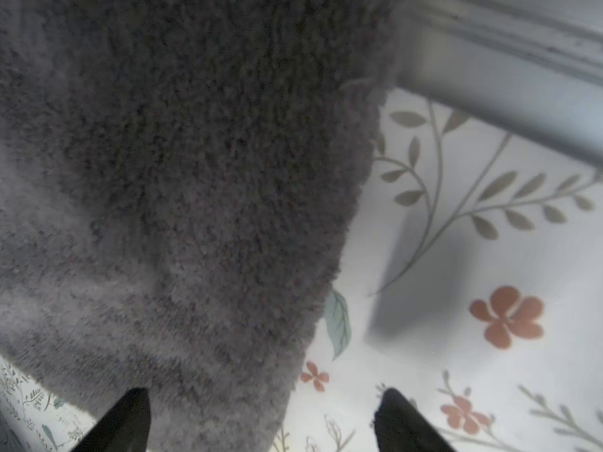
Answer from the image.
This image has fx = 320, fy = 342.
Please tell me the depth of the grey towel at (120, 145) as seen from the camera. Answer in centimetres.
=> About 9.0 centimetres from the camera.
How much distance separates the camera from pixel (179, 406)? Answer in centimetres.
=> The depth is 12.0 centimetres.
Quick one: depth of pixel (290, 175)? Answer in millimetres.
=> Looks like 81 millimetres.
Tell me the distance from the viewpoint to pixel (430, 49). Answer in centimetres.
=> The depth is 8.0 centimetres.
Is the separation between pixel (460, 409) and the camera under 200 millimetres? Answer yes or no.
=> yes
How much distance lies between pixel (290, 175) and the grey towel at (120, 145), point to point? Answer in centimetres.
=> It's about 5.3 centimetres.
